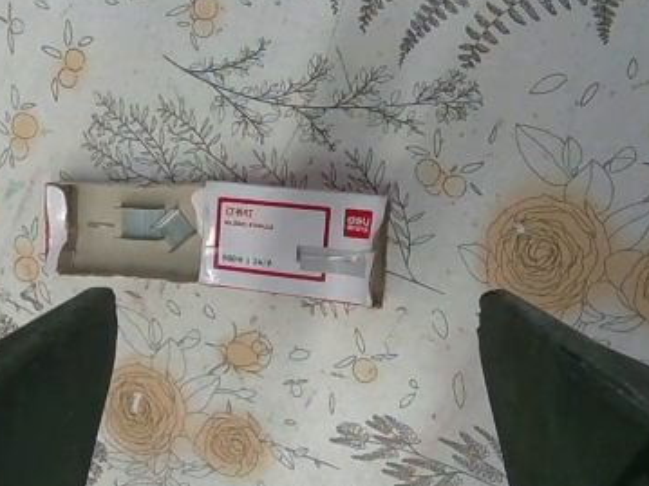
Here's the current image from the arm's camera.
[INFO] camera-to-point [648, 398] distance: 3.4in
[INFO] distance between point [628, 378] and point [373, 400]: 7.0in
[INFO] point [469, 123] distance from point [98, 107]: 5.8in
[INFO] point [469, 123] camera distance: 9.7in
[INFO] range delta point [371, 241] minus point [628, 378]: 5.9in
